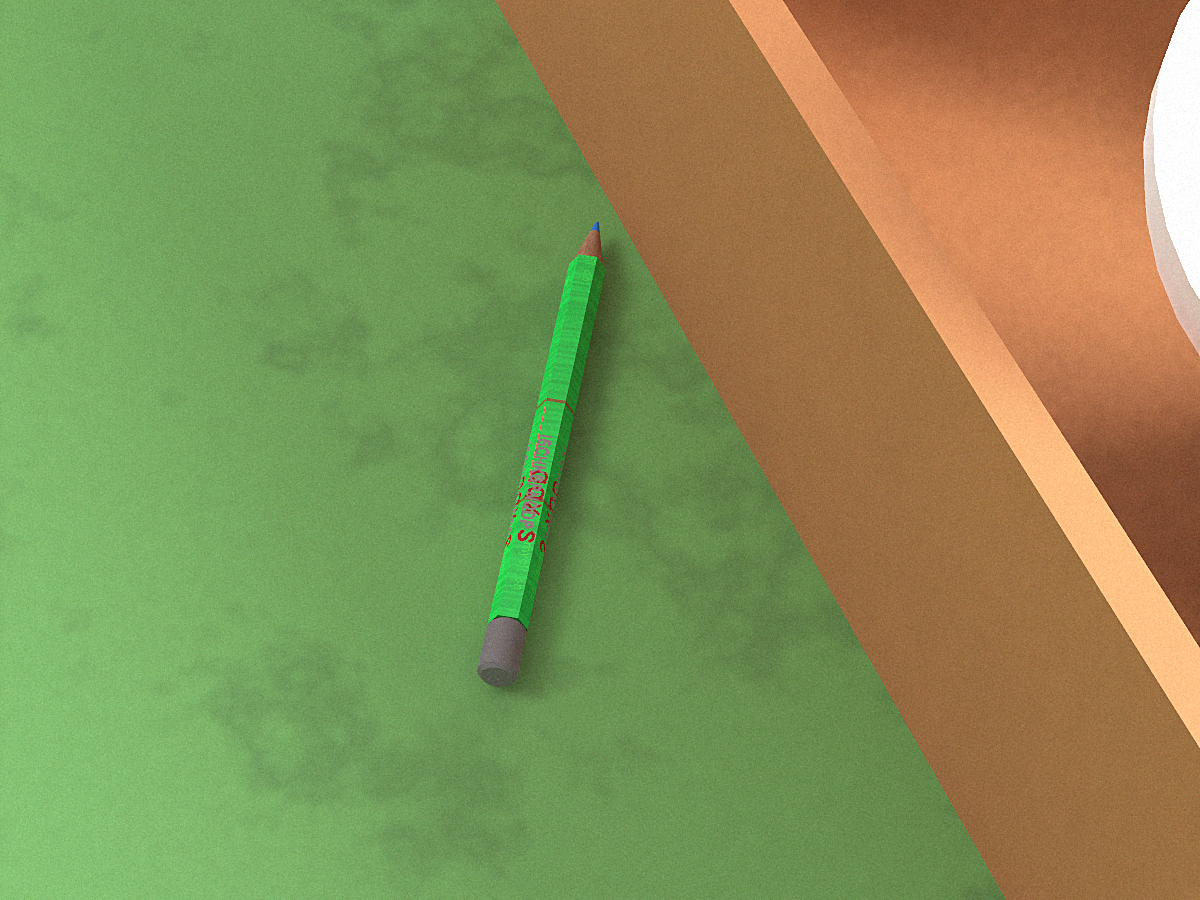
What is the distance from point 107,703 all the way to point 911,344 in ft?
0.675

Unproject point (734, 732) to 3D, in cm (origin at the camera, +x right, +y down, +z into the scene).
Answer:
(3.1, 6.5, 76.9)

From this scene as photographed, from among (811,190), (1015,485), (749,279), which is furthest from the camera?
(749,279)

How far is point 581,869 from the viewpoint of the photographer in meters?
0.744

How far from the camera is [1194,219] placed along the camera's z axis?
727 mm

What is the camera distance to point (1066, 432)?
0.826 m

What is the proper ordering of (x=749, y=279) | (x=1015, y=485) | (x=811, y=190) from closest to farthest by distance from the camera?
(x=1015, y=485) → (x=811, y=190) → (x=749, y=279)

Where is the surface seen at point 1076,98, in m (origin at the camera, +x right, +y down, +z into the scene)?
(0.129, -0.095, 0.901)

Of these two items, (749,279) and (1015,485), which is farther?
(749,279)

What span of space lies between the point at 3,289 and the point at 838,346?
22.8 centimetres

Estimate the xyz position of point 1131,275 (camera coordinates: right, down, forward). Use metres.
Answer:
(0.137, -0.045, 0.861)

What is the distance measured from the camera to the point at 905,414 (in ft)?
2.358

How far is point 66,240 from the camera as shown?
857mm

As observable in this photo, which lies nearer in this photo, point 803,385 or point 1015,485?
point 1015,485

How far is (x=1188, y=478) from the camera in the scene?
0.819 metres

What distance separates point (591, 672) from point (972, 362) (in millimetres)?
141

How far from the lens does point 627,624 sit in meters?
0.787

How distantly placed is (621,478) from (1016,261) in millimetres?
126

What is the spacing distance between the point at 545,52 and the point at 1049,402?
16.8 cm

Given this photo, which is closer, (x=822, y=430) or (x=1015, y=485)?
(x=1015, y=485)

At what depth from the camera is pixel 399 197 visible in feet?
2.859

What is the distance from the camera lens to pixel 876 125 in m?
0.892

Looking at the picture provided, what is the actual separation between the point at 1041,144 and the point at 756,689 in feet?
0.641
